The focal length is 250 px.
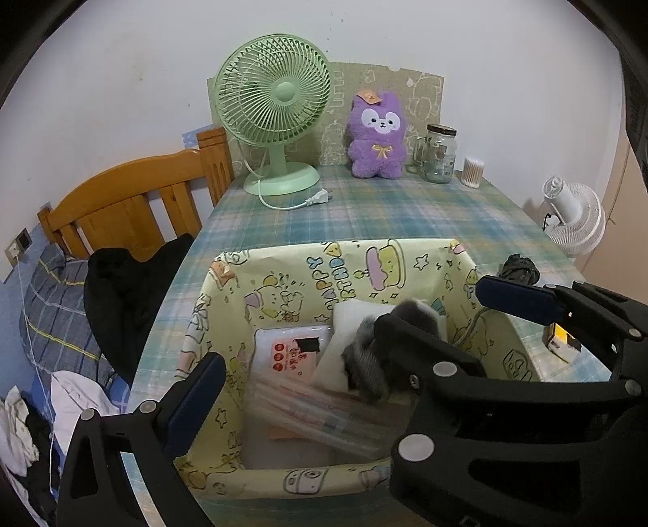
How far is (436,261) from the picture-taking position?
0.192 m

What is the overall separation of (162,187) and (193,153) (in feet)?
0.505

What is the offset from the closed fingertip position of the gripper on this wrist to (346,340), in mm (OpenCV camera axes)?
(14, 4, 37)

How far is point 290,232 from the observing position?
37.1cm

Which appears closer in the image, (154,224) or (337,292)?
(337,292)

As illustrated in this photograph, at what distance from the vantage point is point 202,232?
389 millimetres

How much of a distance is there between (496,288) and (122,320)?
72.1 centimetres

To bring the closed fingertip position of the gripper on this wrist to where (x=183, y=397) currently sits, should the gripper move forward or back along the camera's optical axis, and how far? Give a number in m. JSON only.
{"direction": "back", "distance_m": 0.057}

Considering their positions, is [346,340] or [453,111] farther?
[453,111]

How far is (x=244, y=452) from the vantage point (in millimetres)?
149

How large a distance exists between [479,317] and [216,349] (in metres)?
0.177

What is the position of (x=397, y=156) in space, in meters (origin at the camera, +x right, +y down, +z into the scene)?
(0.159, -0.289, 0.497)

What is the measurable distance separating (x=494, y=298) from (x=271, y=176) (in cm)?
49.8

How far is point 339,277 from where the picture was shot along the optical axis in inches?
7.58

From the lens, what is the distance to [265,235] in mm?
368

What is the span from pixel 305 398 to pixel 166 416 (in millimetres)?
126

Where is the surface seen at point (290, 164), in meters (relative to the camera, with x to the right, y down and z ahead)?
(-0.089, -0.291, 0.555)

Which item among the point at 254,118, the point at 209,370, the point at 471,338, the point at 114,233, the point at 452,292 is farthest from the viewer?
the point at 114,233

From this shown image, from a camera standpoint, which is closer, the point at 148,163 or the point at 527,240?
the point at 527,240

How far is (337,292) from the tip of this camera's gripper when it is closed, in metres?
0.077

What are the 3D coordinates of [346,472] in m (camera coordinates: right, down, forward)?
(0.008, 0.075, 0.078)

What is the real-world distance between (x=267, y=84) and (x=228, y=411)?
426 mm

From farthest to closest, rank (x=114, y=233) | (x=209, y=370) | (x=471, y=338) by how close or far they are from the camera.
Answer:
1. (x=114, y=233)
2. (x=471, y=338)
3. (x=209, y=370)

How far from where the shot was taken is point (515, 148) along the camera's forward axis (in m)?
0.543

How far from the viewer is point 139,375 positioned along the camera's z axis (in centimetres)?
19.8

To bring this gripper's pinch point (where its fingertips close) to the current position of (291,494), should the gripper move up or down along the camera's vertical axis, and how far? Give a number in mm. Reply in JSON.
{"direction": "down", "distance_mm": 45}

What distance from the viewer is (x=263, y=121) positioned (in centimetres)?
33.3
